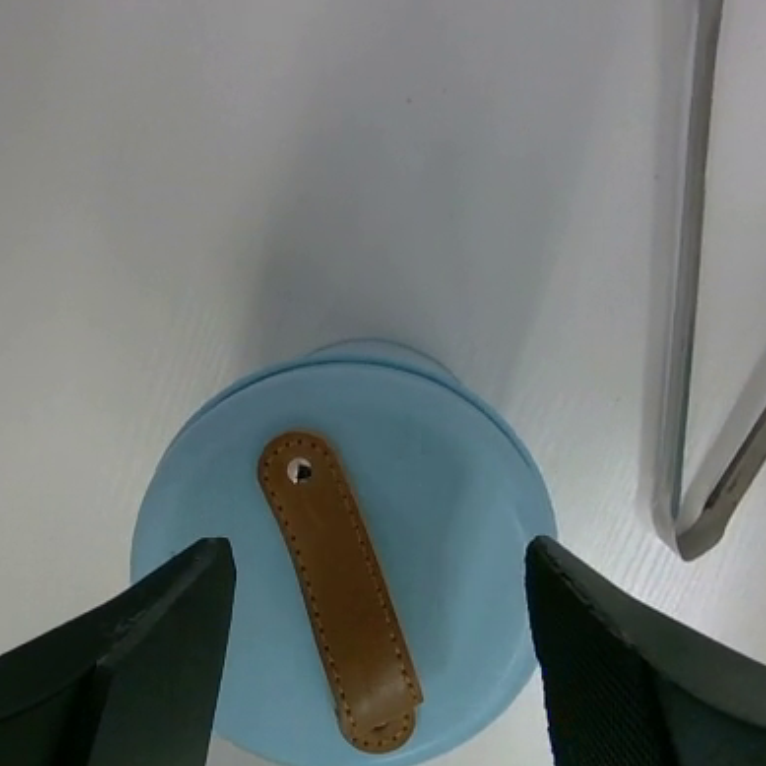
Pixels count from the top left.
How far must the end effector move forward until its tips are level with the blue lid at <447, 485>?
Around 0.031 m.
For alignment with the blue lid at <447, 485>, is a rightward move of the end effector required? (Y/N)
Y.
